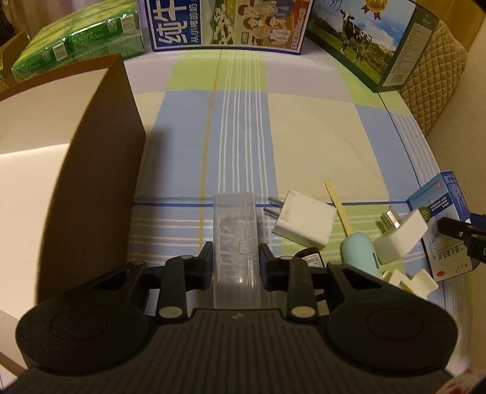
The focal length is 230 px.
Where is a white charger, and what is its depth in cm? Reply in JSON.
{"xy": [304, 219], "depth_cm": 19.4}
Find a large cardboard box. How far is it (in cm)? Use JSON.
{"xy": [83, 220], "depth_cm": 11.7}
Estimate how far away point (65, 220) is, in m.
0.097
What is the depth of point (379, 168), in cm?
25.8
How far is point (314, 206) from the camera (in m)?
0.201
